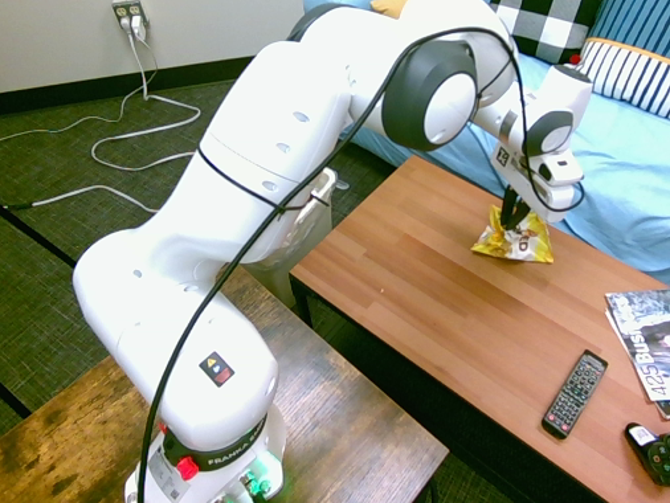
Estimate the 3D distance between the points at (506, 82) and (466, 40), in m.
0.11
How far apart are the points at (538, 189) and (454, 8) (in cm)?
49.8
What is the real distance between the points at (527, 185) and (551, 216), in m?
0.08
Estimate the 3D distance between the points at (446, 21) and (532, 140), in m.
0.34
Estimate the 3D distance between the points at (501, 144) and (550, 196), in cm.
16.4
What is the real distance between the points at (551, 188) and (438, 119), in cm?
50.1
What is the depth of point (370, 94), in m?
0.48
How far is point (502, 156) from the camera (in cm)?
102.1
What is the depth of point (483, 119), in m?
0.85
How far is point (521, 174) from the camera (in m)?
0.97
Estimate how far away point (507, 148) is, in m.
1.01
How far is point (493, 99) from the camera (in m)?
0.64
